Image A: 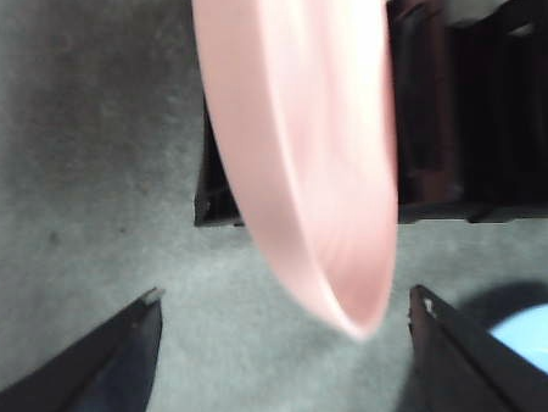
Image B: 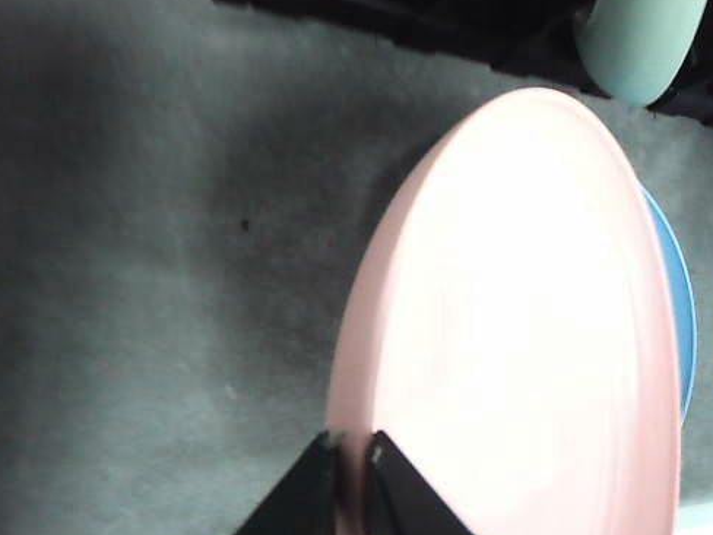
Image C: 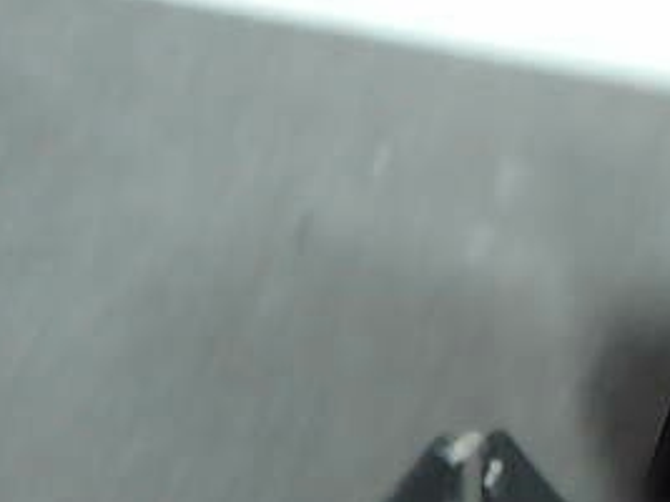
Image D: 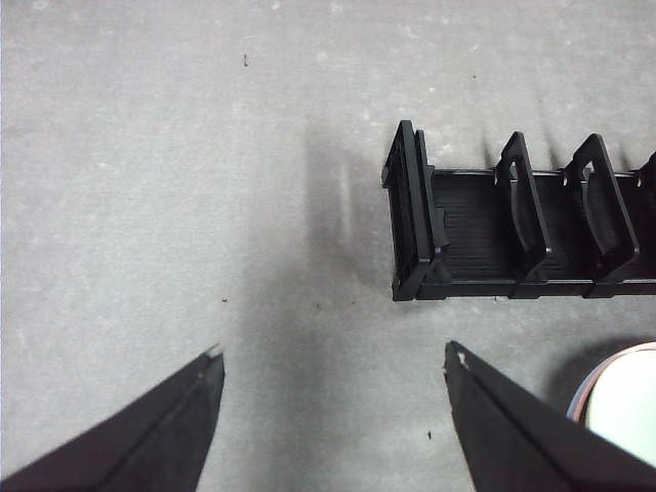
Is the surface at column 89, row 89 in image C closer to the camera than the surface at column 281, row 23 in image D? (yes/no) no
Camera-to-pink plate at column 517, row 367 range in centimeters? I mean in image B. 20.1 centimetres
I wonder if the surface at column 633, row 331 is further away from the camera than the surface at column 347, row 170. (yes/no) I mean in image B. no
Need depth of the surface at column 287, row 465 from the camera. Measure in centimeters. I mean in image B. 29.4 centimetres
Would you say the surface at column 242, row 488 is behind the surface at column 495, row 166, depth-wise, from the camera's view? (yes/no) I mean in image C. no
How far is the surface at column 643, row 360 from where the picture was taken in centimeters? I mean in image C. 43.8 centimetres
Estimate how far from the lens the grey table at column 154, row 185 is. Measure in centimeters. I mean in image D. 40.3 centimetres
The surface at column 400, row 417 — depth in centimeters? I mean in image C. 38.6 centimetres
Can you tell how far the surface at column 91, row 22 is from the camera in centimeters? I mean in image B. 27.4 centimetres
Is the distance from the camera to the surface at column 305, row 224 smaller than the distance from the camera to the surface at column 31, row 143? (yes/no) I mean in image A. yes
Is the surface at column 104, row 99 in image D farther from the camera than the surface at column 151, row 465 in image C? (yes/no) yes
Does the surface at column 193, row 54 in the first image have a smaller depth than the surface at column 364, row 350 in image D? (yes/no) yes
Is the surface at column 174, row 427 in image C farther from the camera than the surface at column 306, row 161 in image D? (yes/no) no
